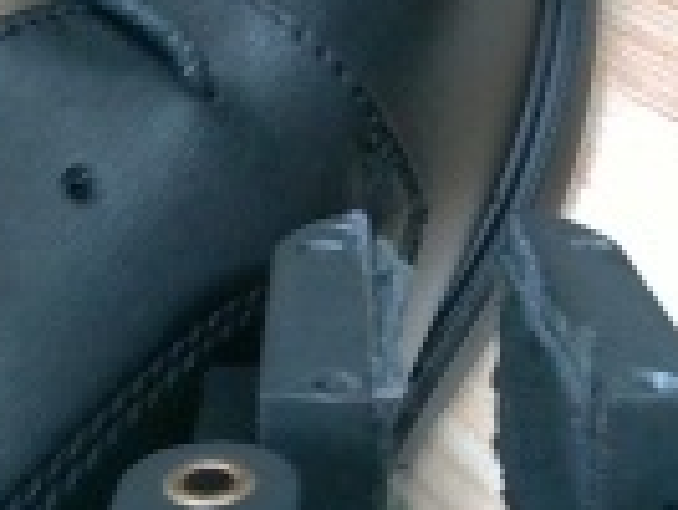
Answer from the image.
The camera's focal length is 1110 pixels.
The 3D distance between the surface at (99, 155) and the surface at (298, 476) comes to 0.041 metres.
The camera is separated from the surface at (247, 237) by 0.106 metres.
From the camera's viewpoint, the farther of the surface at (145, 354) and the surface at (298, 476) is the surface at (145, 354).
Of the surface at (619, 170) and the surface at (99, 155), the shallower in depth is the surface at (99, 155).
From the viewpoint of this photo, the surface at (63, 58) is 0.106 metres away.
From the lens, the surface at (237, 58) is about 0.114 metres away.
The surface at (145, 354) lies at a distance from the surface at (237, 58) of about 0.035 metres.
